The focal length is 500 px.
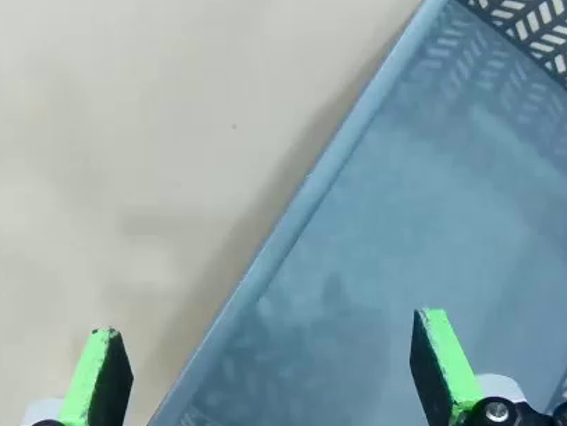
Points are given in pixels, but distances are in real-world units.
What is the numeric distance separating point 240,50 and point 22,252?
0.15 metres

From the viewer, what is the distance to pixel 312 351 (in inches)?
9.77

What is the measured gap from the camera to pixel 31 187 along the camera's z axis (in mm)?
235

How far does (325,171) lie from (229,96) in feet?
0.46

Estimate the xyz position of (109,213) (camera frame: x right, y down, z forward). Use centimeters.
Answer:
(-8.6, 0.1, 24.1)

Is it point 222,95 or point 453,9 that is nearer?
point 222,95

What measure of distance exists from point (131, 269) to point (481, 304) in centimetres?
18.8

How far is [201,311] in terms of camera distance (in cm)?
24.4

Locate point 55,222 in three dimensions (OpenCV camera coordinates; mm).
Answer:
(-114, 5, 235)

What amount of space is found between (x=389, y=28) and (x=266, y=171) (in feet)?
0.37

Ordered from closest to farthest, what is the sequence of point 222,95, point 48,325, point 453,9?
point 48,325, point 222,95, point 453,9

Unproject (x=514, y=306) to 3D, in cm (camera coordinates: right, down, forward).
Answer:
(13.3, 5.5, 27.0)

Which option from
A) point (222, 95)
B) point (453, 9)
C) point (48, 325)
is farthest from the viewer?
point (453, 9)

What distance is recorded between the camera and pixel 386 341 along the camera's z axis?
10.04 inches

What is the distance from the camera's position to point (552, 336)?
273mm

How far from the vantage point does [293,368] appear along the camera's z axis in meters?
0.25

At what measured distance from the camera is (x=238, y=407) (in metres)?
0.24

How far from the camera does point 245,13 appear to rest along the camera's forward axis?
0.860 ft

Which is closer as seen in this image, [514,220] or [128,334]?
[128,334]

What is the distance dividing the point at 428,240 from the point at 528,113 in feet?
0.35

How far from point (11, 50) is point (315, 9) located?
0.17m

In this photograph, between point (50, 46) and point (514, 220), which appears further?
point (514, 220)

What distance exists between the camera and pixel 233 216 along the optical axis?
25.1 centimetres
